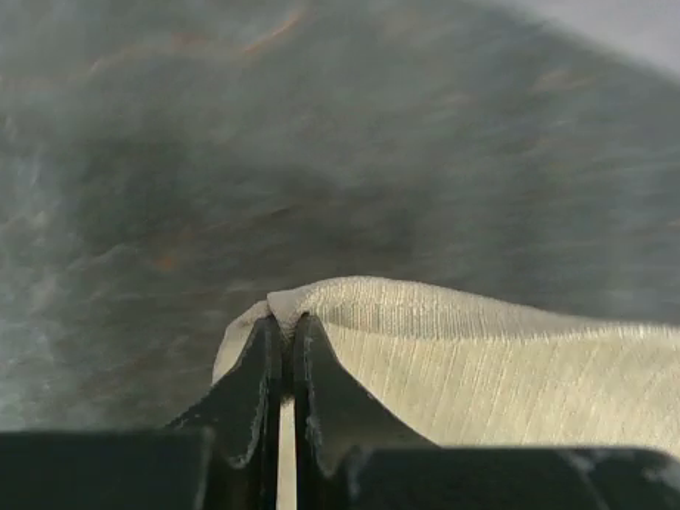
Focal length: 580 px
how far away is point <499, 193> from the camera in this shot Somewhere near 0.524 m.
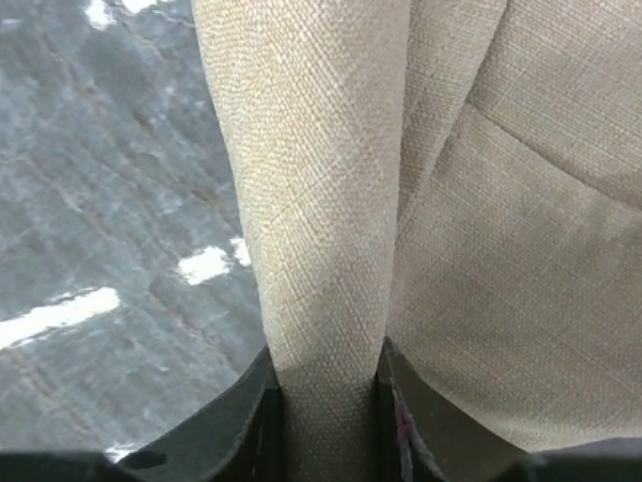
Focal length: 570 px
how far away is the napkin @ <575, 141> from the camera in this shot Somewhere near 0.130 m.
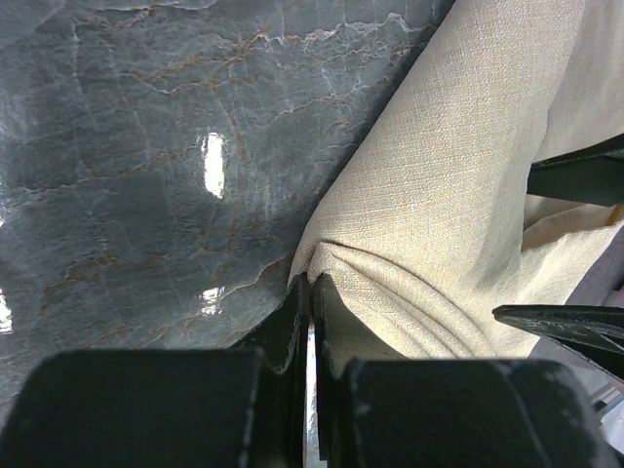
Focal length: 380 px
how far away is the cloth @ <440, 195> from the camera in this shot Somewhere near 0.151 m.
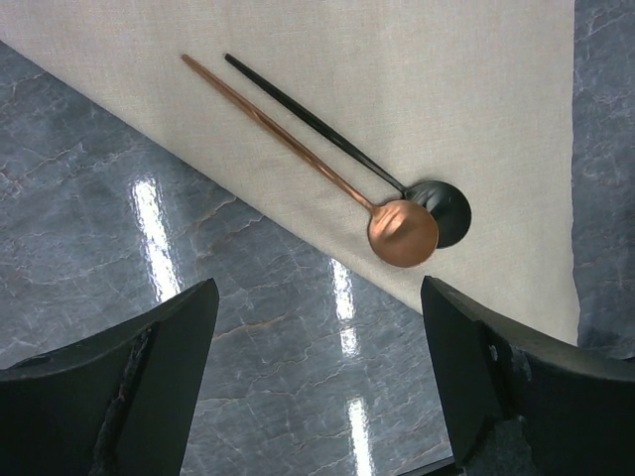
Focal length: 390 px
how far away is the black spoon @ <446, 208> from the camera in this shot Somewhere near 0.288 m.
